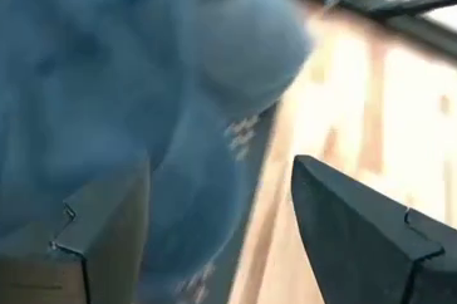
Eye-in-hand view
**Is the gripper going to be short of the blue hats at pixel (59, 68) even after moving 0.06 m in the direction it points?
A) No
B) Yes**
B) Yes

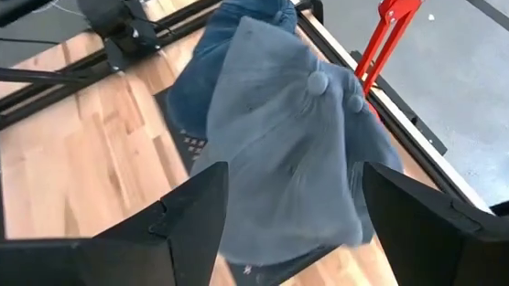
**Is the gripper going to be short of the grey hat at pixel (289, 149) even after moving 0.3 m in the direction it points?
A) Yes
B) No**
B) No

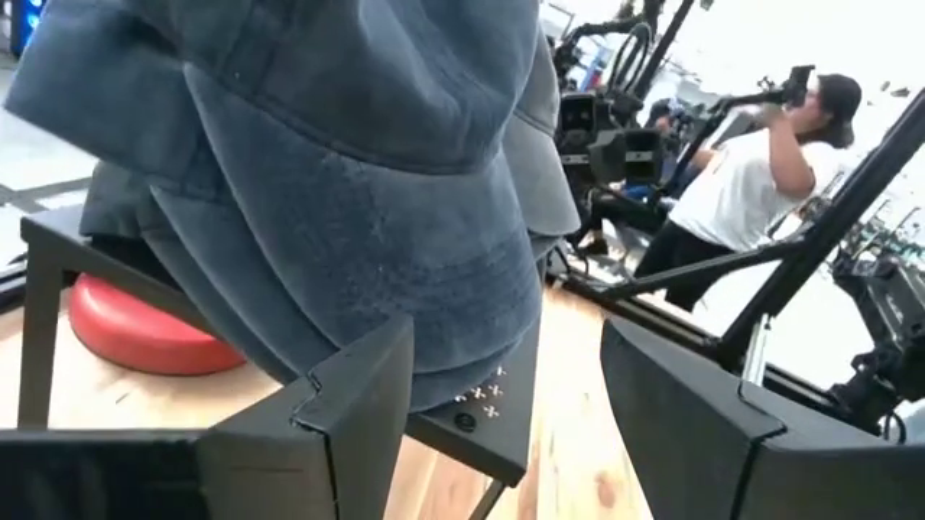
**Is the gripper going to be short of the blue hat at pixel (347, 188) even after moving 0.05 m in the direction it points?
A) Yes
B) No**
A) Yes

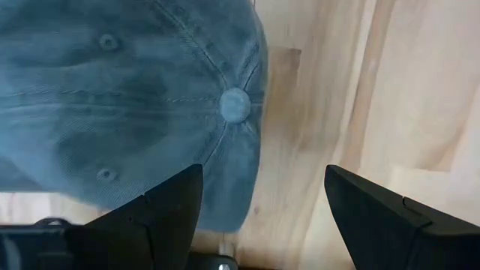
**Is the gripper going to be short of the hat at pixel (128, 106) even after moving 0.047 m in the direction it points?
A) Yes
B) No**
B) No

